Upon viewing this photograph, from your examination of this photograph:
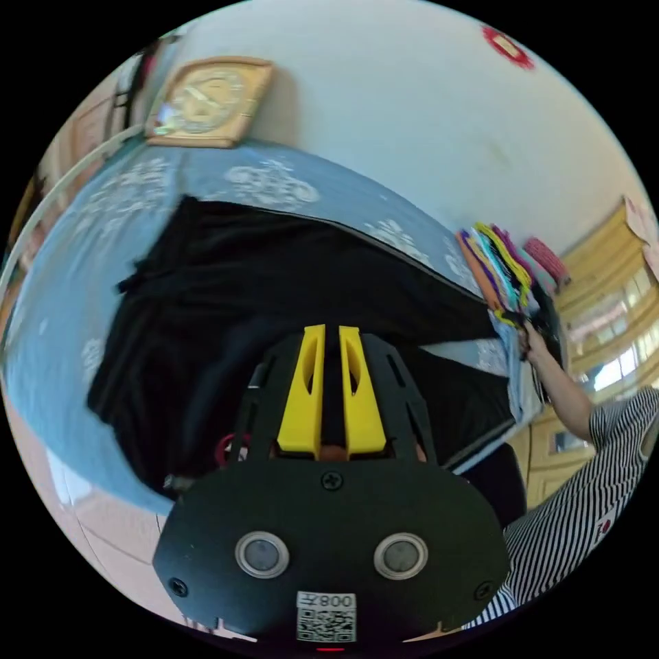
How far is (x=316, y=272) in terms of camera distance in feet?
0.967

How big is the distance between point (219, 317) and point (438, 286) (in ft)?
1.613

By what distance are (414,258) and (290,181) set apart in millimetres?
378

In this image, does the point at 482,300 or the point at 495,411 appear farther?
the point at 482,300

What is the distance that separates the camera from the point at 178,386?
0.166 meters

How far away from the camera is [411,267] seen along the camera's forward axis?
16.62 inches

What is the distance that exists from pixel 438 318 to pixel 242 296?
0.395 metres

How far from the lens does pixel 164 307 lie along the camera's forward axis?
18.5 cm

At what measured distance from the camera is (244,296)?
23.3 cm

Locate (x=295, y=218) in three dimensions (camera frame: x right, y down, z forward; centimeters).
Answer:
(-6.8, -21.7, 31.7)

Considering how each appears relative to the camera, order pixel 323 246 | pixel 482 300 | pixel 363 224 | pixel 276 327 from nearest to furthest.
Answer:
pixel 276 327
pixel 323 246
pixel 363 224
pixel 482 300

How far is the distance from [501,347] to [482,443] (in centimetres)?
42.8

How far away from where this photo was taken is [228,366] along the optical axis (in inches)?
7.72

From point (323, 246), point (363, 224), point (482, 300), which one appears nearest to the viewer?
point (323, 246)

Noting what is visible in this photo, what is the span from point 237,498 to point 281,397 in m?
0.043

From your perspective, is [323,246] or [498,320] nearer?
[323,246]

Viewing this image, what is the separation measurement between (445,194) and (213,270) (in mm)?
899

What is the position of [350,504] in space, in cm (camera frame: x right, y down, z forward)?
(0.5, 4.7, 4.1)

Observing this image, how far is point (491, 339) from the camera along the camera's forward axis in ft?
1.719

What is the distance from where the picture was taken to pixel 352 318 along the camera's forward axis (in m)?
0.288

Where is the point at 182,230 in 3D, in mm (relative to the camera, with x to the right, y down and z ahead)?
(-235, -164, 221)

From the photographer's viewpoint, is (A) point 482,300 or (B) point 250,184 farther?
(A) point 482,300

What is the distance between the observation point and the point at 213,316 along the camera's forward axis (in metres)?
0.209
